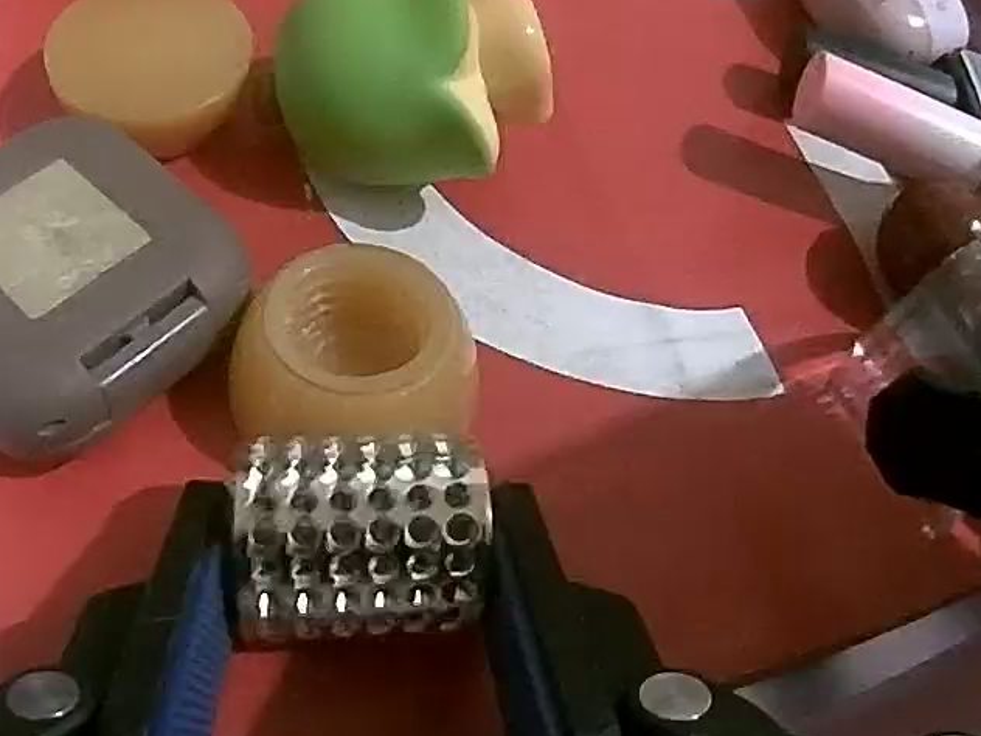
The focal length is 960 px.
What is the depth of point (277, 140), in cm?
17.8
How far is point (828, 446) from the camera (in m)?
0.15
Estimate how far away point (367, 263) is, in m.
0.14
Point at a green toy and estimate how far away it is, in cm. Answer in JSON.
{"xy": [399, 79], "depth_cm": 15.1}
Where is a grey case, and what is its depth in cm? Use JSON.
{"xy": [97, 311], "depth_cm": 12.8}
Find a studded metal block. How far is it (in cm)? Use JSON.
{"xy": [346, 536], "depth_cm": 10.6}
